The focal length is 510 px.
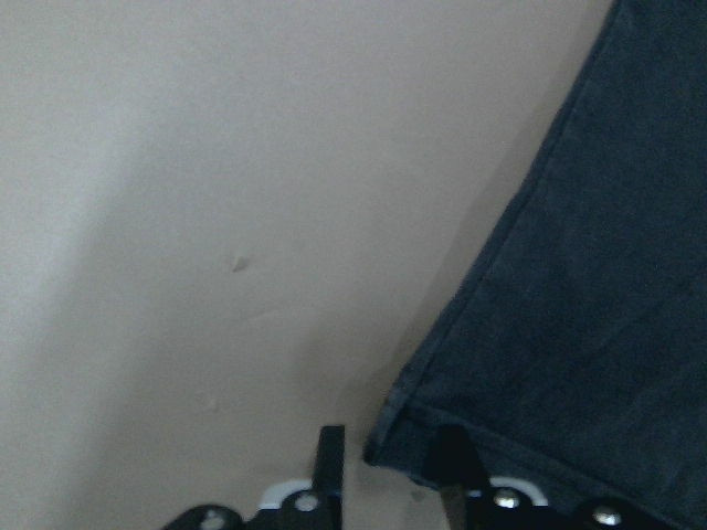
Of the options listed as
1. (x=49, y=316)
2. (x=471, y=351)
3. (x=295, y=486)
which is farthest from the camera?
(x=471, y=351)

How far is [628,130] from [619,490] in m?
0.13

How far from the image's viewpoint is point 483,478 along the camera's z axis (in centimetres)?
12.2

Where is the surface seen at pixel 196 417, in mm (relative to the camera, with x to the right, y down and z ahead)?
(-47, 45, 153)

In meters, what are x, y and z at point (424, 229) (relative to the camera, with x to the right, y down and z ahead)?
(0.023, -0.013, 0.170)

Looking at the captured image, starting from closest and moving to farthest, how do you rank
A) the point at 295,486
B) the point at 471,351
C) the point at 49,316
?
the point at 295,486
the point at 49,316
the point at 471,351

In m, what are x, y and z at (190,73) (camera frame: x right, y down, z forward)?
(-0.051, -0.060, 0.160)

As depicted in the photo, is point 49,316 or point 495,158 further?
point 495,158

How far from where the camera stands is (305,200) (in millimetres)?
163

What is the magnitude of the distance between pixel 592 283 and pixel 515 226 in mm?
34

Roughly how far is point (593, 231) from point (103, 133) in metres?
0.16

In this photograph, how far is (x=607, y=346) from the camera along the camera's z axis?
0.18 m

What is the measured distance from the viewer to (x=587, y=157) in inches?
7.21

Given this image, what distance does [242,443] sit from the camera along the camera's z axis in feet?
0.51

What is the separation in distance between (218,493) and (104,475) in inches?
1.29

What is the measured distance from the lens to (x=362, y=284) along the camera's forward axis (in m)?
0.16

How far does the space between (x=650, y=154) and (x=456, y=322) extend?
0.315 ft

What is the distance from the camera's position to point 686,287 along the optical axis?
185 millimetres

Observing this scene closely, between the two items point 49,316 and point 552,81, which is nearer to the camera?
point 49,316

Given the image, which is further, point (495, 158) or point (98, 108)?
point (495, 158)

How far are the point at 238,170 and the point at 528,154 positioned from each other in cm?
10.0

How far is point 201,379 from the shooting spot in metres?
0.15

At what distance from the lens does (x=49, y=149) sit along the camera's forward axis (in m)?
0.15
